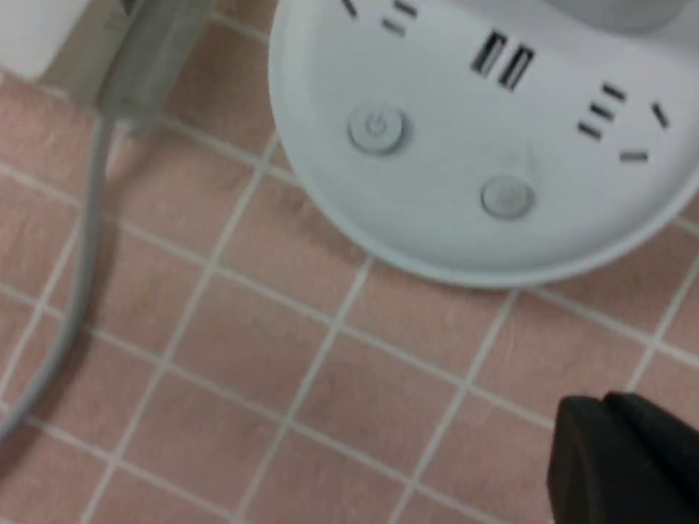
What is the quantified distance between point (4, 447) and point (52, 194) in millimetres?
89

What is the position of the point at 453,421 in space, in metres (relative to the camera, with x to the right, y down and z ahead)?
(0.035, 0.053, 0.218)

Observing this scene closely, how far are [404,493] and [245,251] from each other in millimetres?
97

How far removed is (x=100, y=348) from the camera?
22.7 centimetres

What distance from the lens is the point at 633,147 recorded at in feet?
0.59

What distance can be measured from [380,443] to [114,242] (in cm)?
11.2

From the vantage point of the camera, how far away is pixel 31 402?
22.6 cm

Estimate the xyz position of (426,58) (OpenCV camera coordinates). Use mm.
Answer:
(21, -57, 185)

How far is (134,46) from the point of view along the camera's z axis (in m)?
0.21

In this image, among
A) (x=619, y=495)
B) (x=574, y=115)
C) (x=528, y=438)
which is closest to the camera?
(x=619, y=495)

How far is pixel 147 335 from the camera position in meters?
0.23

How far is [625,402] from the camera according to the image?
10.3 cm

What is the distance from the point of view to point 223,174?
0.22 meters

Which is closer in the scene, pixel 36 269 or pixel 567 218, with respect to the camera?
pixel 567 218

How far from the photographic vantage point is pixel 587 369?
0.21 m

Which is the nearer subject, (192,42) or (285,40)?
(285,40)

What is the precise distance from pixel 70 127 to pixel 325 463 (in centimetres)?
14.1

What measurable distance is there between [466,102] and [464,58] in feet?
0.04

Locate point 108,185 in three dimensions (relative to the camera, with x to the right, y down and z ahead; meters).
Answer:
(-0.081, -0.025, 0.224)

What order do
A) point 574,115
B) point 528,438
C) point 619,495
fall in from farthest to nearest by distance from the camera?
point 528,438 → point 574,115 → point 619,495

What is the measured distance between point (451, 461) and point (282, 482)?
57 millimetres

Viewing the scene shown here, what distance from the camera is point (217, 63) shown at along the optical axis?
8.66 inches
